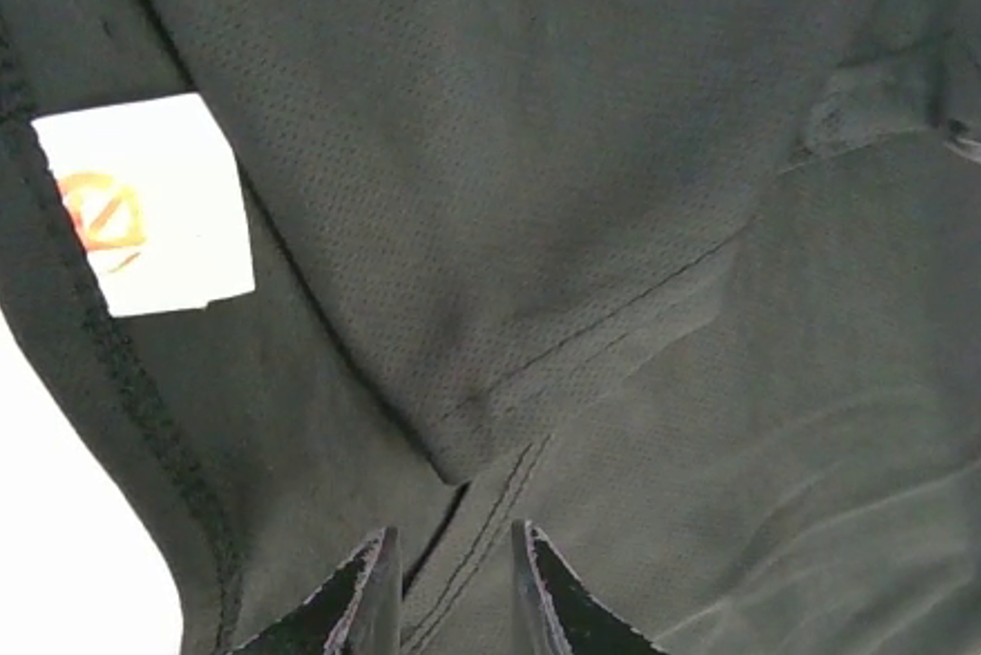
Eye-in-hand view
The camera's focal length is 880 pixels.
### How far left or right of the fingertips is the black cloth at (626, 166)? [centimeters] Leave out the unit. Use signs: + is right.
3.3

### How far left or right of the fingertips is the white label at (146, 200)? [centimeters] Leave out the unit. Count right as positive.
-4.5

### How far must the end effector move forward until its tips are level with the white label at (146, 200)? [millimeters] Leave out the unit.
28

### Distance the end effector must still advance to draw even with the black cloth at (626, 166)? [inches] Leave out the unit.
2.5

